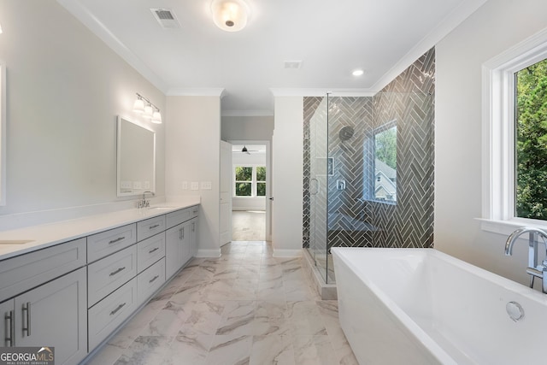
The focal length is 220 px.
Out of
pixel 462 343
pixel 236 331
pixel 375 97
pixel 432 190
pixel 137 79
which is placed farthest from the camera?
pixel 375 97

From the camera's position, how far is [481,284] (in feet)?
4.41

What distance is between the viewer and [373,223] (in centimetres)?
332

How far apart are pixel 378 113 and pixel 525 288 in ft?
8.45

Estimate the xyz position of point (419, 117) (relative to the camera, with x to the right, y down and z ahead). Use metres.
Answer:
(1.60, -0.71, 2.45)

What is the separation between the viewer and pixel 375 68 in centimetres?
292

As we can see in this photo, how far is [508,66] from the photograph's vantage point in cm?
154

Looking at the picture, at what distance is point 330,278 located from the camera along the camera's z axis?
240cm

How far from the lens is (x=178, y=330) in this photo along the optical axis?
1796mm

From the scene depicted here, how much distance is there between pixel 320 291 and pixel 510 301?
56.1 inches

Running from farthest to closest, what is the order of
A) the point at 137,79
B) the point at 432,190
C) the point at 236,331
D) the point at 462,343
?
1. the point at 137,79
2. the point at 432,190
3. the point at 236,331
4. the point at 462,343

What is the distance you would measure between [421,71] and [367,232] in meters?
2.19

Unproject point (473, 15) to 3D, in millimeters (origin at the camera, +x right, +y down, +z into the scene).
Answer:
(1581, -1315, 1767)

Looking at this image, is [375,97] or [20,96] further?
[375,97]

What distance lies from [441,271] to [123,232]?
242cm

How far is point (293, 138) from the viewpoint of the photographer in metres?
3.63

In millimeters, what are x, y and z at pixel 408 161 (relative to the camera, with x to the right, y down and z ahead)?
(1589, -251, 2627)

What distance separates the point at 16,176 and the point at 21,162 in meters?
0.10

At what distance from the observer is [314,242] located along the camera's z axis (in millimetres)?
3191

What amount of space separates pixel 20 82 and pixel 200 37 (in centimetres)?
146

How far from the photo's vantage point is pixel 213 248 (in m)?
3.56

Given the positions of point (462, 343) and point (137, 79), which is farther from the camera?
point (137, 79)

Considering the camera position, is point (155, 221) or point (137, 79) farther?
point (137, 79)
